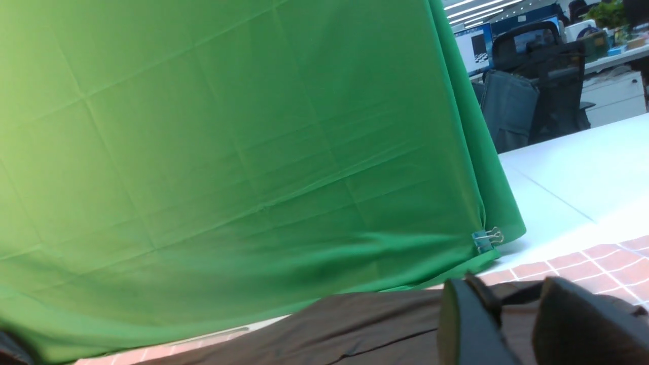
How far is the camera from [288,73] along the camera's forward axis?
616 mm

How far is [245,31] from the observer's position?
1.953 feet

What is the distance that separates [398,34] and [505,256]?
0.37 meters

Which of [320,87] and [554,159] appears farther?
[554,159]

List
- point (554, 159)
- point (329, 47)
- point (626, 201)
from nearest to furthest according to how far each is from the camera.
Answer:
1. point (329, 47)
2. point (626, 201)
3. point (554, 159)

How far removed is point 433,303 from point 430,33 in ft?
1.15

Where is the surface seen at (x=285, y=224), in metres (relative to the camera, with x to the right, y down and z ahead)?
(-0.073, 0.051, 0.699)

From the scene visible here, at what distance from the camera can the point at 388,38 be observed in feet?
1.98

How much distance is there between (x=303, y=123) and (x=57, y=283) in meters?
0.49

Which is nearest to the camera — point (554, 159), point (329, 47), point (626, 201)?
point (329, 47)

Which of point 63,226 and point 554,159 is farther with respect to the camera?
point 554,159

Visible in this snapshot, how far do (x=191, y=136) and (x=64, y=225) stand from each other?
25.4cm

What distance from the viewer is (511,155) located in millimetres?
1259

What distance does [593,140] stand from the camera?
1.16 meters

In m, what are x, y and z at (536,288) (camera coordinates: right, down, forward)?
(0.244, 0.118, 0.557)

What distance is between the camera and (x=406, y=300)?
627mm

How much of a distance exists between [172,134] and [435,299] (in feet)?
1.40

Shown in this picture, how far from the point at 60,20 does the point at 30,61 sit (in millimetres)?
71

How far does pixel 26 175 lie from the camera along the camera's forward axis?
2.237 feet

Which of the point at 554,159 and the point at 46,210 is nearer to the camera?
the point at 46,210

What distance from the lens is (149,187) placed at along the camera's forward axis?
0.68 metres

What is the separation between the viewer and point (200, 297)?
73.0 centimetres

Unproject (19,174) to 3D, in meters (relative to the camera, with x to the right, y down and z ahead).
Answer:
(-0.464, -0.025, 0.681)
